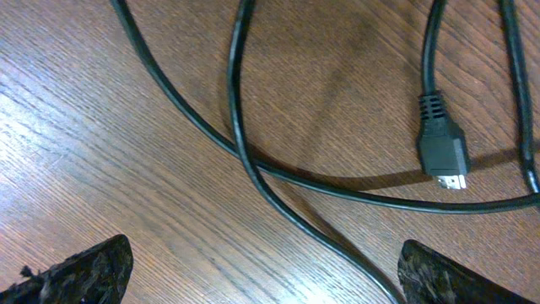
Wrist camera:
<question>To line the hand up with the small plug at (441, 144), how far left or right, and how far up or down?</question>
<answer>0.085 m to the right and 0.019 m up.</answer>
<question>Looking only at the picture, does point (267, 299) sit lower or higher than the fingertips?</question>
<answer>Lower.</answer>
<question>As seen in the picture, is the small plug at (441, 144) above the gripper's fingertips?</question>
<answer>Yes.</answer>
